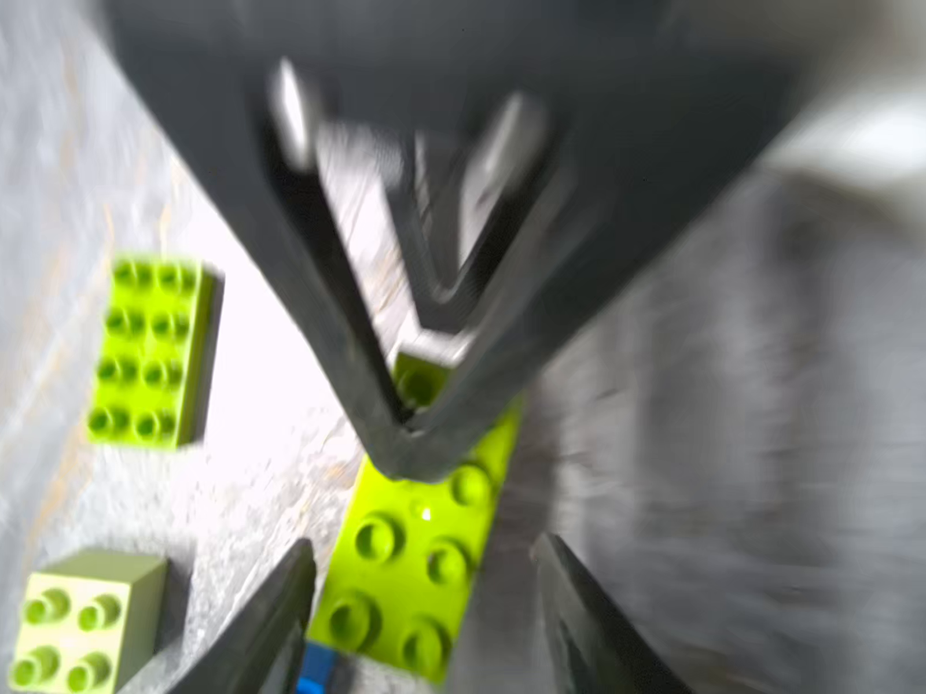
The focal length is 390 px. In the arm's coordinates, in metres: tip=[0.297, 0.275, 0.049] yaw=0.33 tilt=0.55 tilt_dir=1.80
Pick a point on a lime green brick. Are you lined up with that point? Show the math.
Lime green brick: at (408, 553)
Where the gripper would land: (434, 561)
Offset right in the picture ≈ -0.007 m
Offset up in the picture ≈ 0.004 m
Picture right, in the arm's axes = (cos(yaw), sin(yaw)) = (cos(0.33), sin(0.33)) = (0.946, 0.324)
Picture up, in the arm's axes = (-sin(yaw), cos(yaw)) = (-0.324, 0.946)
Move = offset right * picture right + offset up * picture up = -0.007 * (0.946, 0.324) + 0.004 * (-0.324, 0.946) = (-0.008, 0.002) m
Target = tip + move = (0.297, 0.275) + (-0.008, 0.002) = (0.289, 0.277) m
Distance to move = sqrt((-0.008)^2 + 0.002^2) = 0.008 m
Lined up (within 0.02 m)? 0.008 < 0.02, so yes
